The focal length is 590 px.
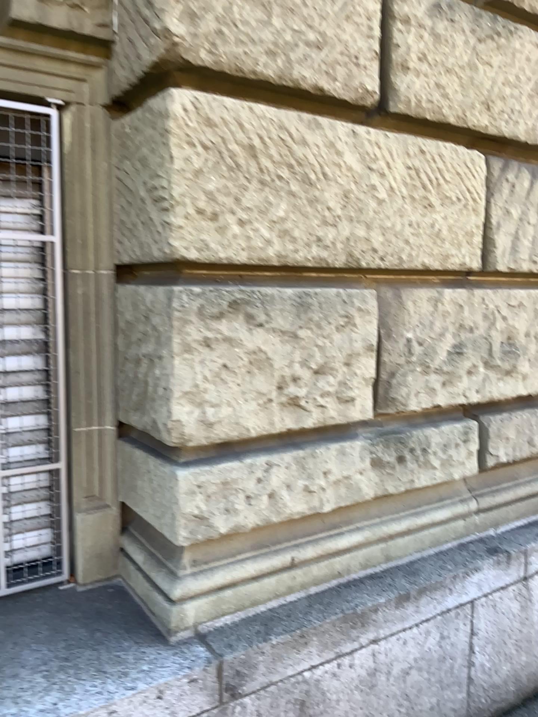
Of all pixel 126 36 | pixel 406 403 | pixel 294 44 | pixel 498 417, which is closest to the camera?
pixel 126 36

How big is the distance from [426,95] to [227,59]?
79 cm

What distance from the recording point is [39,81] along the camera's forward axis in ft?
5.73

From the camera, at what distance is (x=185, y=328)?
1584 mm

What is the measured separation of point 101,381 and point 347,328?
0.81m

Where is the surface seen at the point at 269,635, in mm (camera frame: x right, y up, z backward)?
(3, -824, -1718)

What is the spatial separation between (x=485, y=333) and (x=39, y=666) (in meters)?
1.88

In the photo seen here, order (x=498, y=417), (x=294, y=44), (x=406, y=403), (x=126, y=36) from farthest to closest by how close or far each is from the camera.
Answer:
(x=498, y=417)
(x=406, y=403)
(x=294, y=44)
(x=126, y=36)

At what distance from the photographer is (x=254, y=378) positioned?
1.74m

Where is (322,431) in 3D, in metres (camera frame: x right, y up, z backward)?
(0.18, -0.26, -1.95)

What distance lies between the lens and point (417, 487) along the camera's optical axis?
7.45 ft

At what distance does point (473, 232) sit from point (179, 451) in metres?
1.41

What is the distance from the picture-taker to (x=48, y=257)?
184 centimetres

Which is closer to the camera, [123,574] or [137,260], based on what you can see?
[137,260]

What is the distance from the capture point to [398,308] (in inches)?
82.8

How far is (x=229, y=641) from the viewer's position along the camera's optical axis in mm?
1650

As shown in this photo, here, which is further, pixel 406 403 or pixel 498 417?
pixel 498 417

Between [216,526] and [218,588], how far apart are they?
0.21m

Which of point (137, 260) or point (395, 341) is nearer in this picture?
point (137, 260)

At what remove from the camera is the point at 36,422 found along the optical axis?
6.52 feet

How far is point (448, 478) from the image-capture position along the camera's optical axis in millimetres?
2369

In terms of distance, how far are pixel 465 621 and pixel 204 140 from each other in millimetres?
1960

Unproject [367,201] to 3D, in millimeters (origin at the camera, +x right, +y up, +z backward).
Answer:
(324, 487, -1944)
